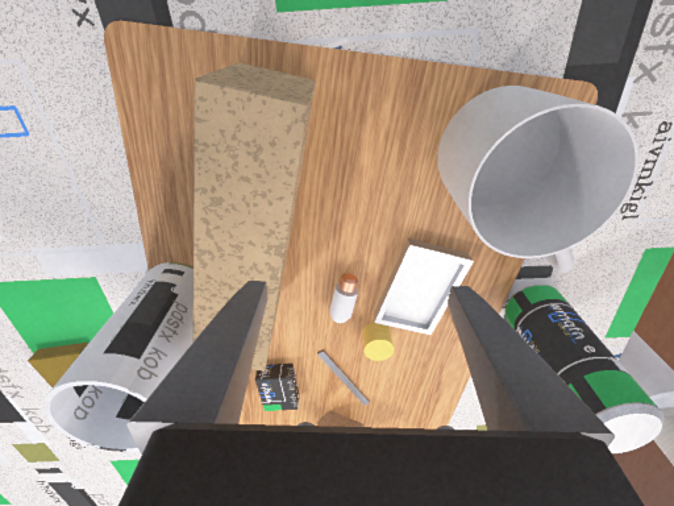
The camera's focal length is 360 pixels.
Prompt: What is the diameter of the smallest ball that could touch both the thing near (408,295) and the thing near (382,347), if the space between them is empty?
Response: 0.8 centimetres.

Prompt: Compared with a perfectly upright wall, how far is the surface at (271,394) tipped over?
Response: 90 deg.

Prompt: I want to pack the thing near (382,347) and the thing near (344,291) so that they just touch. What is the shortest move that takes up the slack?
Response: 2.8 centimetres.

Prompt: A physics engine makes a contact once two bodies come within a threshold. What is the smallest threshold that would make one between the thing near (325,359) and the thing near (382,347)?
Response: 4.5 centimetres.

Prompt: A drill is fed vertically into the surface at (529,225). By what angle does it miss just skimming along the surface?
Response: 1 deg.

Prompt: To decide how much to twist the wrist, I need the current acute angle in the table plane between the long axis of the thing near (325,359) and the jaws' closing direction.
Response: 57 deg.

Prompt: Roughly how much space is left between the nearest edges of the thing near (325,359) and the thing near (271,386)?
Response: 3.1 centimetres.

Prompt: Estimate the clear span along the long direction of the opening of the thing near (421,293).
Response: 8.0 centimetres.

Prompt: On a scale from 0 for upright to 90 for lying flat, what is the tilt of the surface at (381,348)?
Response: 90 deg.

